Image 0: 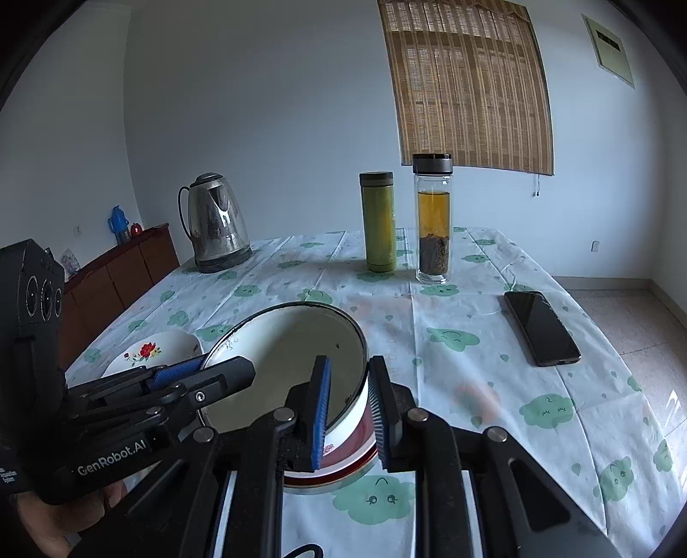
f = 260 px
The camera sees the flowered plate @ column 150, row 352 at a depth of 0.29 metres.
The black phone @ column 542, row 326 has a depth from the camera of 0.29 metres.
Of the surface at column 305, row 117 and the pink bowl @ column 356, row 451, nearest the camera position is the pink bowl @ column 356, row 451.
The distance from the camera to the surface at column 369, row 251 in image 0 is 0.50 metres.
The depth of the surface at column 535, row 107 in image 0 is 1.13 metres.
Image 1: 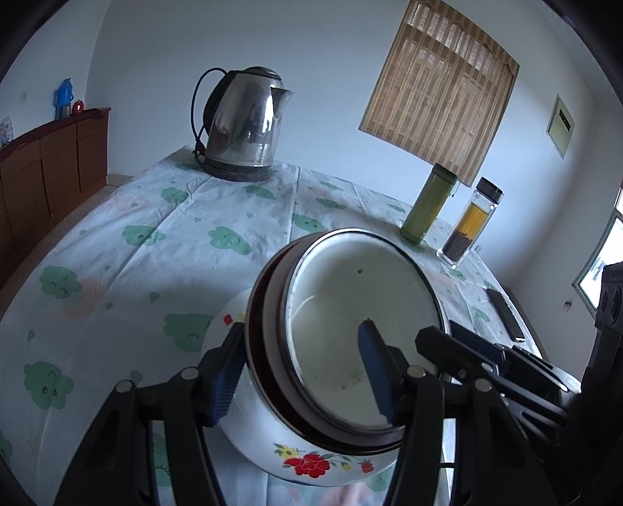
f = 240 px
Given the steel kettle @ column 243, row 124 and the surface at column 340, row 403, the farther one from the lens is the steel kettle @ column 243, row 124.
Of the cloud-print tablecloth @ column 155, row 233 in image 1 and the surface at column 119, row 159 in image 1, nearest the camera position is the cloud-print tablecloth @ column 155, row 233 in image 1.
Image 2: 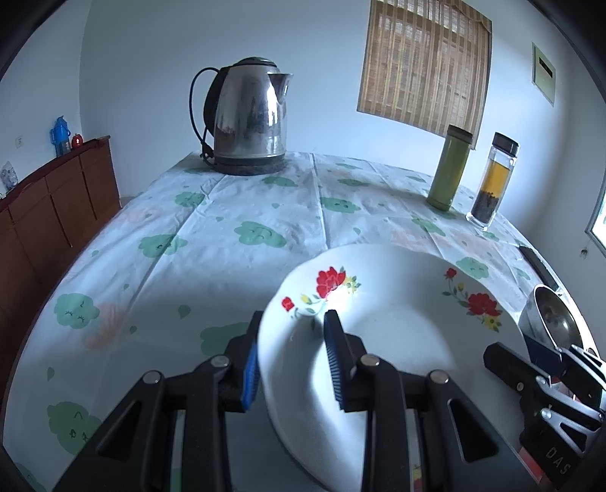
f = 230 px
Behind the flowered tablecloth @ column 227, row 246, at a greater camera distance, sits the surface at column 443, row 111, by 1.07 metres.
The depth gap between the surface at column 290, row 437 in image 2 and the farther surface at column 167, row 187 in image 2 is 0.30 metres.
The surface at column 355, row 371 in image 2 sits 0.07 metres from the camera.
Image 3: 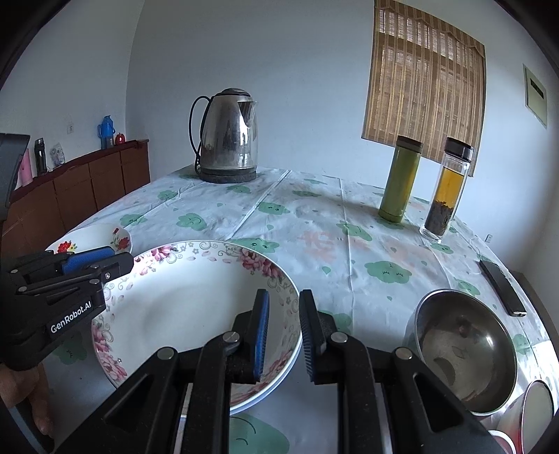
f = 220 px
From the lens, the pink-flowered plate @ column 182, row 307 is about 0.18 metres away.
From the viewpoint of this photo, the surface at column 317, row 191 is 0.51 metres away.
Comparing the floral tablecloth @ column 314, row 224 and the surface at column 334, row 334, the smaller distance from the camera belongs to the surface at column 334, row 334.
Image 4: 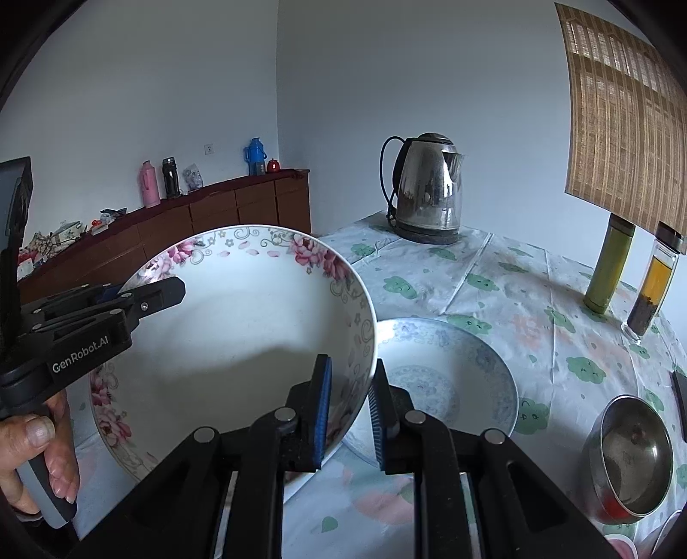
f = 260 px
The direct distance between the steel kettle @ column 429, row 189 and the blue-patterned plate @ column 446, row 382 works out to 0.44 metres.
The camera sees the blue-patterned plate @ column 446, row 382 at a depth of 0.24 metres.
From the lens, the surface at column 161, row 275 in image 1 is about 0.22 metres away.
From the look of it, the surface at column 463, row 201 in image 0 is 1.62 metres from the camera.
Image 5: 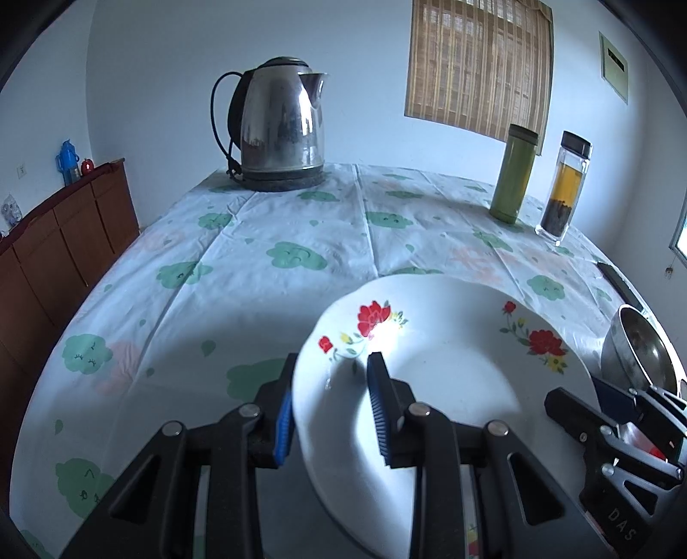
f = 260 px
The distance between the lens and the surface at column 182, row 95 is 1.17 metres.
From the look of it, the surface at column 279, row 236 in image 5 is 0.29 metres from the camera.
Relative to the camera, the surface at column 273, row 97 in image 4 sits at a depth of 2.05 metres.
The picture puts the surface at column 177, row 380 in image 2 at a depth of 0.07 metres.
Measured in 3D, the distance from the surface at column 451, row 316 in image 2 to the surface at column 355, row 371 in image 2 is 0.12 metres.
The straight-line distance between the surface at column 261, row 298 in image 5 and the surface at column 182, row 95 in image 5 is 1.92 metres.
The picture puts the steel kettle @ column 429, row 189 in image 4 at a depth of 0.52 metres.
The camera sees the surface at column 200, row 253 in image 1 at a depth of 0.27 metres.
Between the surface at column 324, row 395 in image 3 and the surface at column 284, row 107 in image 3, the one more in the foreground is the surface at column 324, row 395 in image 3.
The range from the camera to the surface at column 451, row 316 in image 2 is 0.14 metres.
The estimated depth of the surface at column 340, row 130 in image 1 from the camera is 1.50 metres.
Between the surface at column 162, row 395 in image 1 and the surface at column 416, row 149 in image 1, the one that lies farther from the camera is the surface at column 416, row 149 in image 1.
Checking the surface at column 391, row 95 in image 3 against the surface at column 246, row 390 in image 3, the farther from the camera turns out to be the surface at column 391, row 95 in image 3.
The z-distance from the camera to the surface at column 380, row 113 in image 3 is 1.38 metres.
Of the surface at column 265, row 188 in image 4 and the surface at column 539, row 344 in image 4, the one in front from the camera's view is the surface at column 539, row 344 in image 4.
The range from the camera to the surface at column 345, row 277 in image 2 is 0.15 metres.
